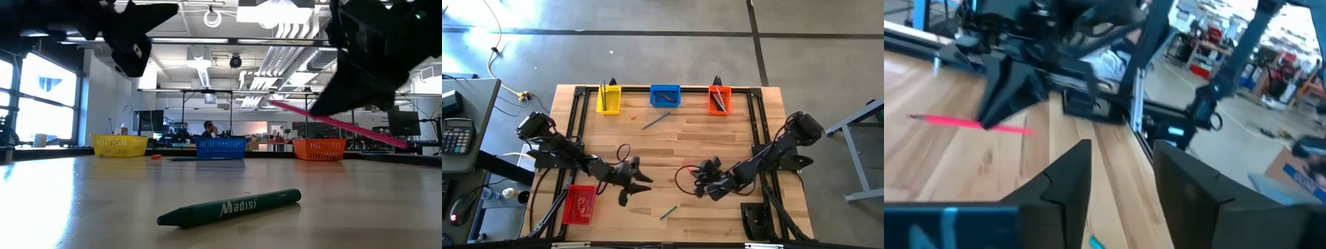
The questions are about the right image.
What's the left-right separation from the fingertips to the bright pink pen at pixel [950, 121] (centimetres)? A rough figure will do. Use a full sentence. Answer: The sideways correction needed to align the end effector with the bright pink pen at pixel [950, 121] is 24 cm to the left.
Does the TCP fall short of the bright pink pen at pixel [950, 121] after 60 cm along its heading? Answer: No.
